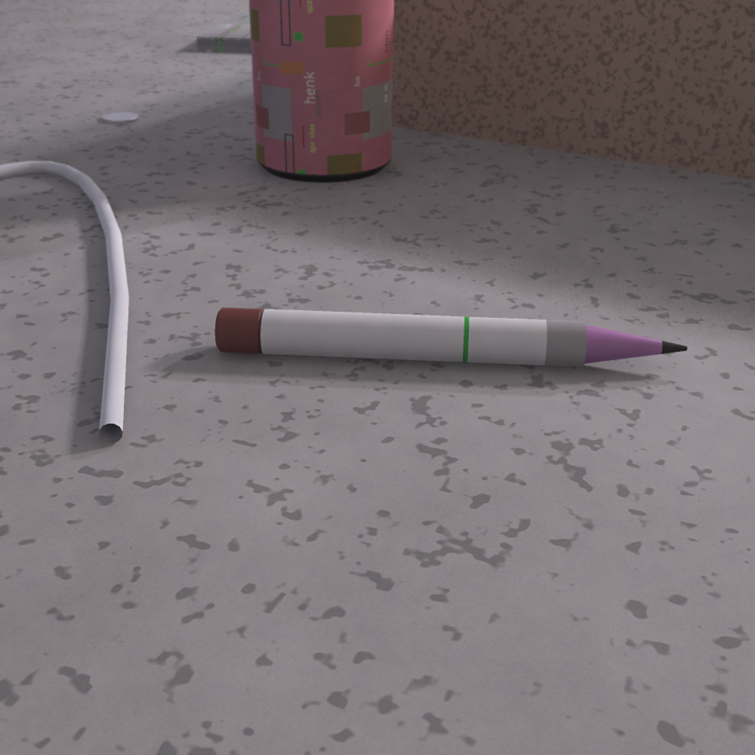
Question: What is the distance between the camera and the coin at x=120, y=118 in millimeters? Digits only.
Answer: 586

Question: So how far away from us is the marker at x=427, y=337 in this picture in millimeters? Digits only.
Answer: 306

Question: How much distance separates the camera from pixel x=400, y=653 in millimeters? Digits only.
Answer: 200

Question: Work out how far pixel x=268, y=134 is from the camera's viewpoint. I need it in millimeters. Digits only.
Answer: 479

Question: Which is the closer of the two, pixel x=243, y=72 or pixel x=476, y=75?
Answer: pixel x=476, y=75

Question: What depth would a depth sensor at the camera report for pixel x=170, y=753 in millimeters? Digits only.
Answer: 177

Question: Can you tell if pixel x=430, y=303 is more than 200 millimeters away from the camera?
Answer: yes

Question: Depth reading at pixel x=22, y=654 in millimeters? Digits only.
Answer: 199

